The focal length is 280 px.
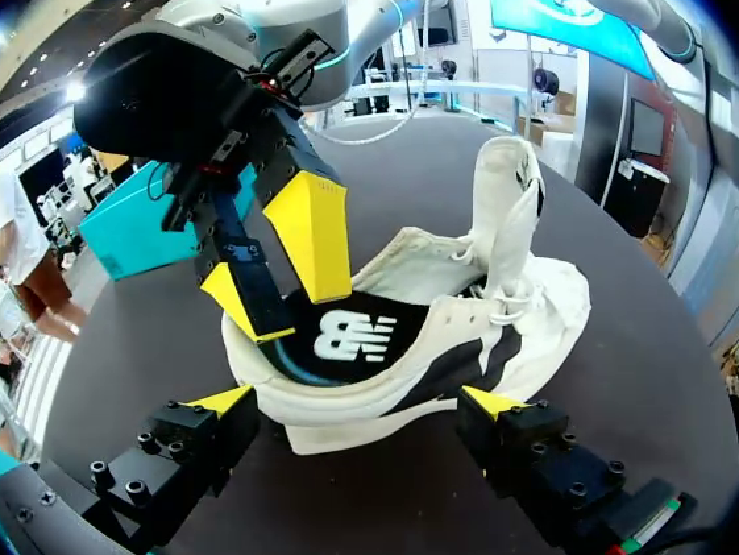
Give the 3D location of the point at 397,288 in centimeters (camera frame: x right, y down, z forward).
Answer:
(1.7, 0.7, 17.5)

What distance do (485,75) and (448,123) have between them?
4.203 meters

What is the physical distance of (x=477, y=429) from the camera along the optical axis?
0.267 feet

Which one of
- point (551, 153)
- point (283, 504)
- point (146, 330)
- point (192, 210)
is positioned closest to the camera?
point (192, 210)

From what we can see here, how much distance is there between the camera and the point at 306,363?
14.4 cm

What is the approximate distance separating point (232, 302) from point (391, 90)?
215.9cm

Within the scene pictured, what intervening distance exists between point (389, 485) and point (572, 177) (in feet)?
7.041

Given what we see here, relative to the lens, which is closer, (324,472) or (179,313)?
(324,472)

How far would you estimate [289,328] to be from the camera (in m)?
0.112

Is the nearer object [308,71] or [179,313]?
[308,71]

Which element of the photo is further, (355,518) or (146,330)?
(146,330)

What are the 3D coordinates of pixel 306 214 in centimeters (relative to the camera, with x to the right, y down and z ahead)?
(-2.0, -2.1, 8.8)

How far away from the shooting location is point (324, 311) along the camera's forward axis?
0.169 m

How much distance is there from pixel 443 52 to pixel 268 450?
6420mm

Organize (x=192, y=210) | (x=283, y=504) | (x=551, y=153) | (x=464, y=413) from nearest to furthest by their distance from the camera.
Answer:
(x=464, y=413) → (x=192, y=210) → (x=283, y=504) → (x=551, y=153)

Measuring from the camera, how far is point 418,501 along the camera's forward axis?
0.140 m

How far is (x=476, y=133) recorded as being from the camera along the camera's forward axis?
68.2 cm

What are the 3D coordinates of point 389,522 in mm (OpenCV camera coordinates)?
(15, 162, 131)

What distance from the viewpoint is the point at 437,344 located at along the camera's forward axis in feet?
0.416

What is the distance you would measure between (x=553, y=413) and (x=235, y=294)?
116 mm

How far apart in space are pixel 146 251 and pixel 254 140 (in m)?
0.404

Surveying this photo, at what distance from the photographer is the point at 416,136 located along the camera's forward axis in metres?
0.679

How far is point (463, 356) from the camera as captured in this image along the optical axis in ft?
0.449
